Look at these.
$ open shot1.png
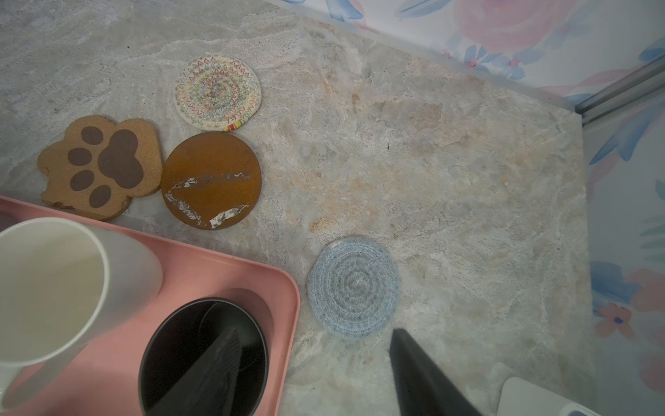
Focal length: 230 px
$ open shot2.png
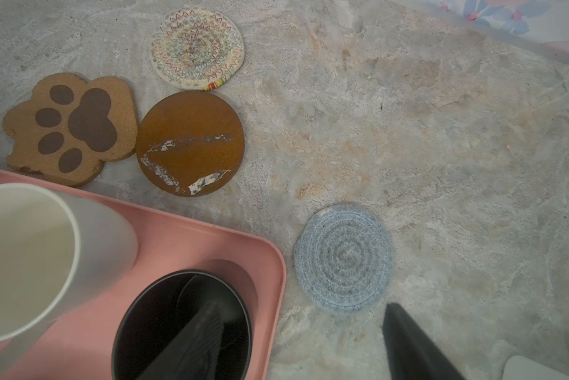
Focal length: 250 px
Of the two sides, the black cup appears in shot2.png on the left.
